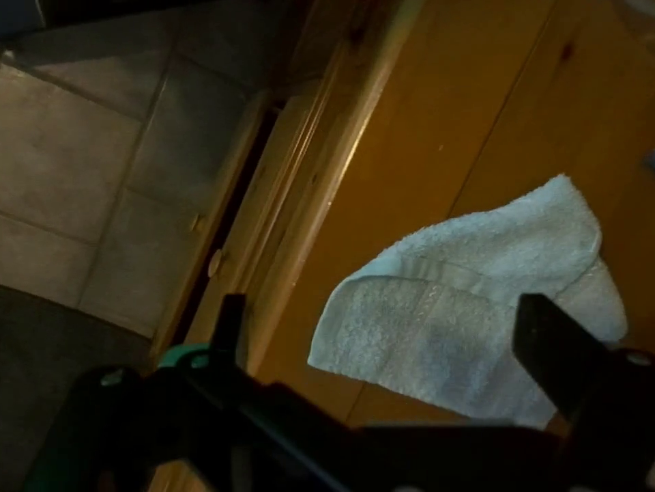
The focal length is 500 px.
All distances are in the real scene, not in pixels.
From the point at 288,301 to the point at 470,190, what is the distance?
145 millimetres

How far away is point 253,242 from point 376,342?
293 mm

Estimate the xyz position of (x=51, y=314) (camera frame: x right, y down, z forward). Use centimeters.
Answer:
(-66.0, 16.4, 115.1)

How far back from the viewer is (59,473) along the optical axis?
7.9 centimetres

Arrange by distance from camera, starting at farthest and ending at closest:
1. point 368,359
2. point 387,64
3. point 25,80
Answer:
1. point 25,80
2. point 368,359
3. point 387,64

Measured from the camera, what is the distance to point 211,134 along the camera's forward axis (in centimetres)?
113.6

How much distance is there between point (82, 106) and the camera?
105.9 centimetres

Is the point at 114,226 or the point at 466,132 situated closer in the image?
the point at 466,132

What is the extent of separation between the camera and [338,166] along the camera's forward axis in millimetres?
326

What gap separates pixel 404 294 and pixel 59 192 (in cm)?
100.2

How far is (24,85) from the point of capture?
1021 millimetres

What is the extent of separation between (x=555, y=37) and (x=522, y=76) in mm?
32

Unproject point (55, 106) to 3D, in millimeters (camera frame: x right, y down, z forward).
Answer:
(-589, -303, 1045)

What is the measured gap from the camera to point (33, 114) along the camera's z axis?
1039 mm

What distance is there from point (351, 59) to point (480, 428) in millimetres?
519

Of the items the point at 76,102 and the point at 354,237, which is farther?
the point at 76,102

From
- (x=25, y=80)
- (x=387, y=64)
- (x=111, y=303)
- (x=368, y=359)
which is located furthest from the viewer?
(x=111, y=303)

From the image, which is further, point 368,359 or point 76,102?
point 76,102

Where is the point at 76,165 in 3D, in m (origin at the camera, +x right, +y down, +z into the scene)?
(-0.565, -0.180, 1.087)

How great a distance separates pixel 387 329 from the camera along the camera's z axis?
1.186ft

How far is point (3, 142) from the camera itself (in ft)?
3.409

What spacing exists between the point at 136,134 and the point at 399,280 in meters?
0.929

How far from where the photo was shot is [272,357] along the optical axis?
1.148 ft
